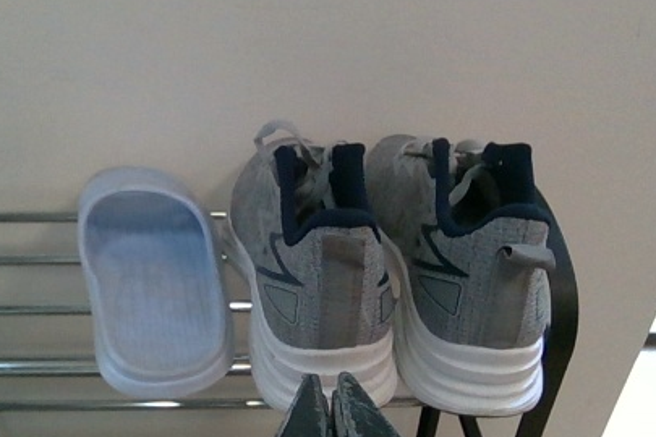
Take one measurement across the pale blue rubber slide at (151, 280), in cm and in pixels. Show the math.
Real size ≈ 8.2 cm
Edge pixels: (89, 291), (218, 270)
Size in pixels = √((218 − 89)² + (291 − 270)²) = 131 px
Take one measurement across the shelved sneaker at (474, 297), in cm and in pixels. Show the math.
Real size ≈ 14.6 cm
Edge pixels: (449, 143), (493, 415)
Size in pixels = √((493 − 449)² + (415 − 143)²) = 276 px
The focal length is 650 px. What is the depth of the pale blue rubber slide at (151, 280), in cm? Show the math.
Distance = focal length × real size ÷ size in pixels = 650 × 8.2 ÷ 131 = 40.7 cm
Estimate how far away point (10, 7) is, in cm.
45.0
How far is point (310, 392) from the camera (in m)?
0.092
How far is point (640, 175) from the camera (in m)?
0.553
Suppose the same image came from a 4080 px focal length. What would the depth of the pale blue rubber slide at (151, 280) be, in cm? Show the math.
Distance = focal length × real size ÷ size in pixels = 4080 × 8.2 ÷ 131 = 255.4 cm
